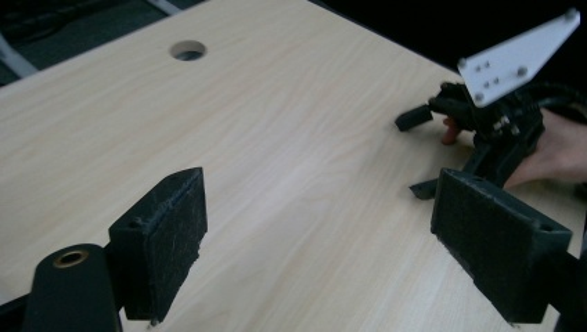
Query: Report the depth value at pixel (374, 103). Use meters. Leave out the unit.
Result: 0.401
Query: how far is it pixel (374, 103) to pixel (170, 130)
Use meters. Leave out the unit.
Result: 0.257
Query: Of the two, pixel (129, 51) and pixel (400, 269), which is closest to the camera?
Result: pixel (400, 269)
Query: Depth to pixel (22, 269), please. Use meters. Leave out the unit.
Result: 0.237
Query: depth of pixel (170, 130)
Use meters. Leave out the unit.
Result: 0.333
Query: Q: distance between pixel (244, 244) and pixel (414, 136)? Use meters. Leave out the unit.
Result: 0.245
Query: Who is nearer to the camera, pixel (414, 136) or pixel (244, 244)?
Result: pixel (244, 244)
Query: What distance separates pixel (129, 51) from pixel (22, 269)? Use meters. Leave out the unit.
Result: 0.286
